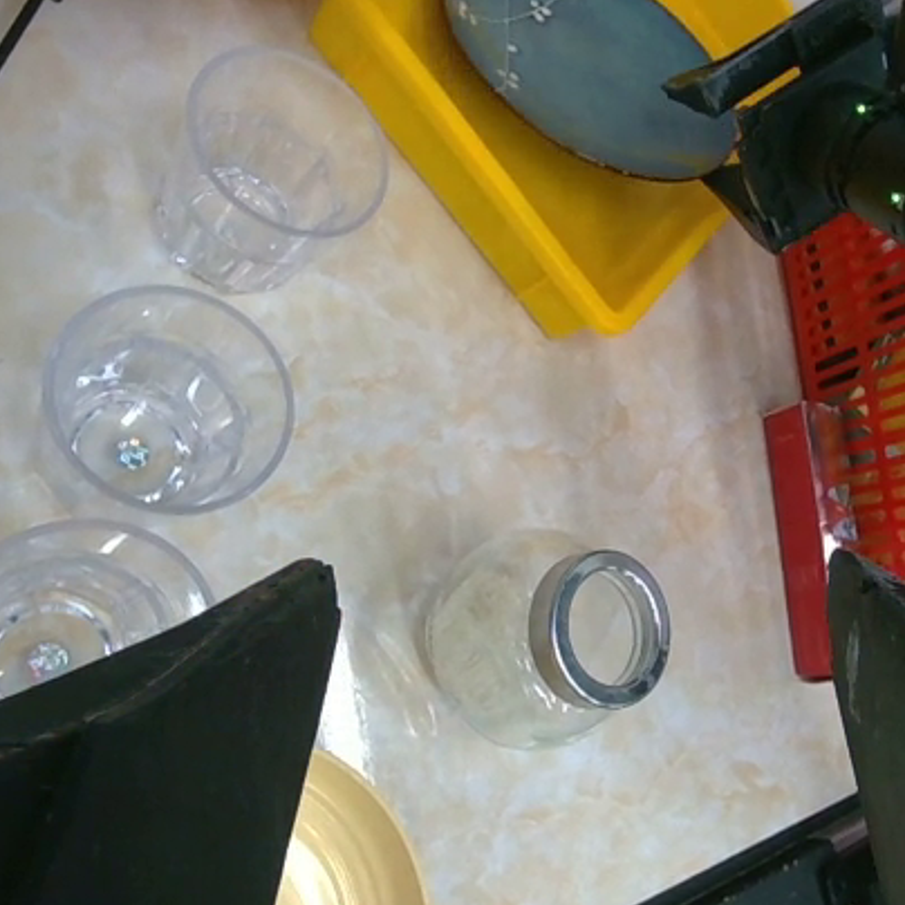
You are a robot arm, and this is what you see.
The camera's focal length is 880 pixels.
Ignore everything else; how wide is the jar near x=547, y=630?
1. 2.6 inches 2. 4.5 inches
2.
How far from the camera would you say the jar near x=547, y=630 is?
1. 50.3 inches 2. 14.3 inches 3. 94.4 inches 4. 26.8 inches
2.
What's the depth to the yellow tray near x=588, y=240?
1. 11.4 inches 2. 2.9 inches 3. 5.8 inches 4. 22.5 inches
4.
